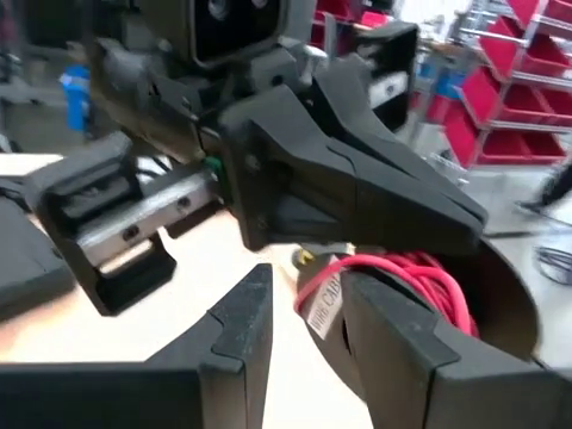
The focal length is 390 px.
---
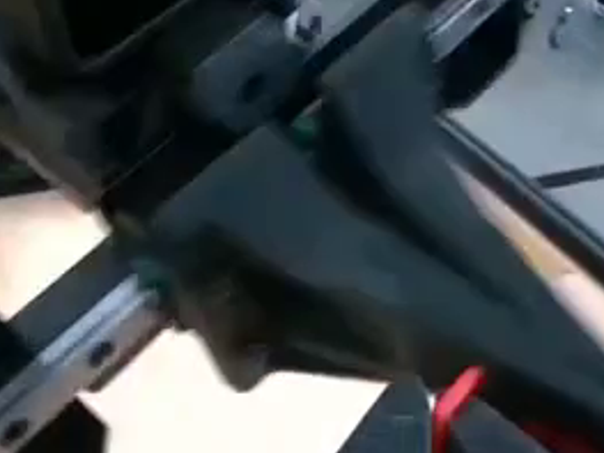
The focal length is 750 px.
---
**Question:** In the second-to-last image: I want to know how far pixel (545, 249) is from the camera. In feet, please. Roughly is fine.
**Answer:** It's 8 ft away.

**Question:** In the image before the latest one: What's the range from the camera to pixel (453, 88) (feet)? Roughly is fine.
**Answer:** Somewhere near 10 ft.

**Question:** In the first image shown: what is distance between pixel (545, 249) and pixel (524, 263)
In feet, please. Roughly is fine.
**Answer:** Best guess: 1 ft.

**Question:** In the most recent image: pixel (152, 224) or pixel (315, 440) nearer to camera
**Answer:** Pixel (152, 224) is the nearer one.

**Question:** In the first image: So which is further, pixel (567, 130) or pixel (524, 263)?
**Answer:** Pixel (567, 130) is deeper.

